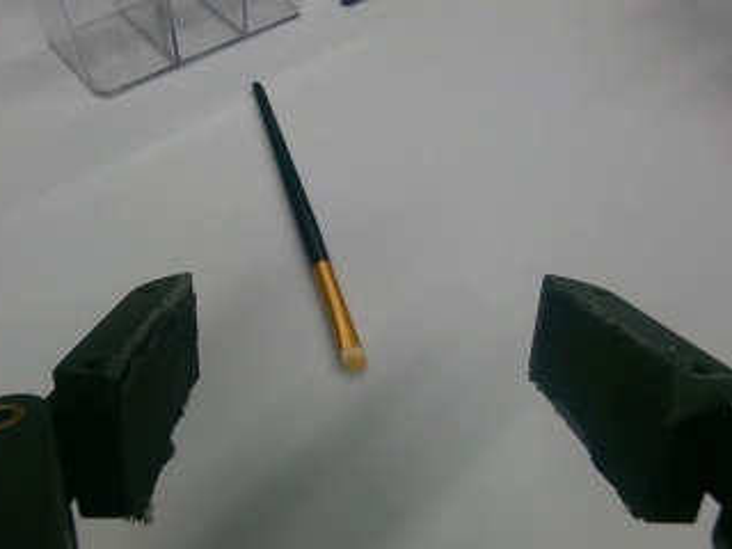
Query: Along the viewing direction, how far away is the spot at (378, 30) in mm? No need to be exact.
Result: 283
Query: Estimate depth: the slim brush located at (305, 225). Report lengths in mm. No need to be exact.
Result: 201
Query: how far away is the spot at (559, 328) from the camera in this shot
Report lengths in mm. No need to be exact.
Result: 93
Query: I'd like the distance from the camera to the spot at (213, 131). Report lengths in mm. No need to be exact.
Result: 224
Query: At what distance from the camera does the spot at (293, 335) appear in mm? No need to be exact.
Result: 180
